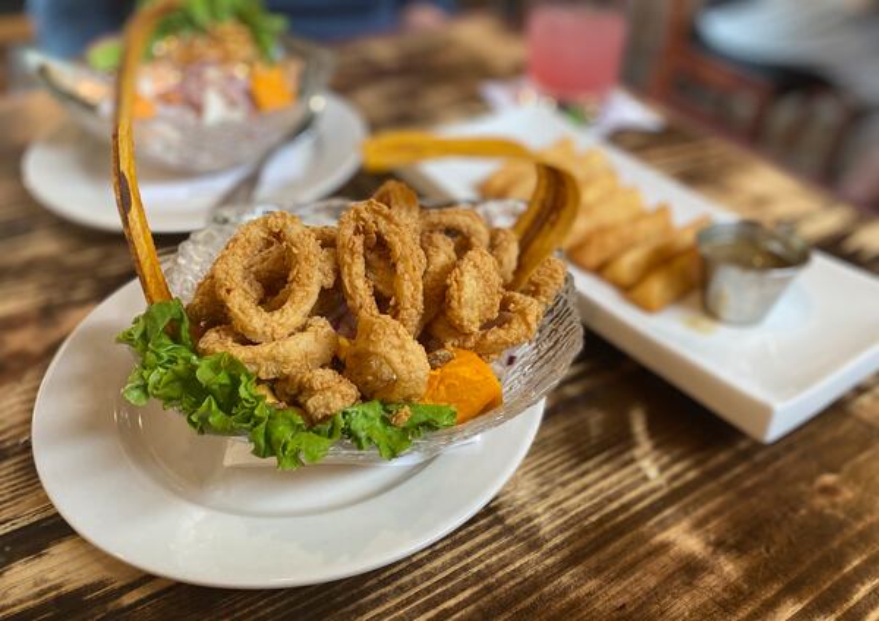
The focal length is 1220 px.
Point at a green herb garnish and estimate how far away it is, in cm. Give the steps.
Pixel: (246, 406)
Endpoints: (117, 339), (408, 447)
Size in pixels = sqrt((408 - 117)^2 + (447 - 339)^2) = 310 px
Physical size: about 14.2 cm
Depth = focal length * physical size / size in pixels = 1220 * 14.2 / 310 = 55.9 cm
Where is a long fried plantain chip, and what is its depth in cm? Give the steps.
Pixel: (539, 207)
Endpoints: (380, 134), (572, 224)
Size in pixels = sqrt((572 - 380)^2 + (224 - 134)^2) = 212 px
Physical size: about 11.9 cm
Depth = focal length * physical size / size in pixels = 1220 * 11.9 / 212 = 68.5 cm
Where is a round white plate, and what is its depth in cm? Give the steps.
Pixel: (235, 506)
Endpoints: (32, 440), (472, 514)
Size in pixels = sqrt((472 - 32)^2 + (514 - 440)^2) = 446 px
Physical size: about 21.4 cm
Depth = focal length * physical size / size in pixels = 1220 * 21.4 / 446 = 58.5 cm
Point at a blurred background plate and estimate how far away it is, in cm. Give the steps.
Pixel: (189, 196)
Endpoints: (28, 191), (359, 158)
Size in pixels = sqrt((359 - 28)^2 + (191 - 158)^2) = 333 px
Physical size: about 24.4 cm
Depth = focal length * physical size / size in pixels = 1220 * 24.4 / 333 = 89.4 cm
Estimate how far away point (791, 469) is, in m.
0.669
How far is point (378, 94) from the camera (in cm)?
110.3
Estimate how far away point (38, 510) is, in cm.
60.2
